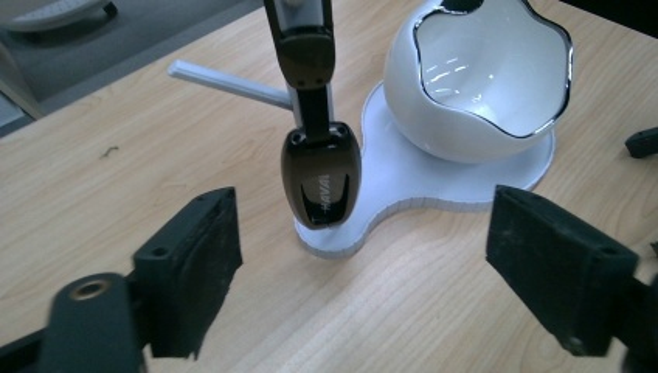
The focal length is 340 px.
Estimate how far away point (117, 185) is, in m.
0.30
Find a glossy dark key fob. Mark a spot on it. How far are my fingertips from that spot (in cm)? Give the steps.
Where the fingertips would meet: pixel (357, 209), depth ≈ 11.4 cm
Glossy dark key fob: pixel (320, 167), depth ≈ 16.5 cm
Ahead = object depth - fingertip depth = 16.5 - 11.4 = 5.1 cm
Right of the fingertips ≈ -1.4 cm
Down from the fingertips ≈ -1.7 cm
Total distance = sqrt(ahead^2 + right^2 + down^2) = sqrt(5.1^2 + (-1.4)^2 + (-1.7)^2) = 5.6 cm
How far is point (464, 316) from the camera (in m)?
0.23
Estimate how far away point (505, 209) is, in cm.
8.9
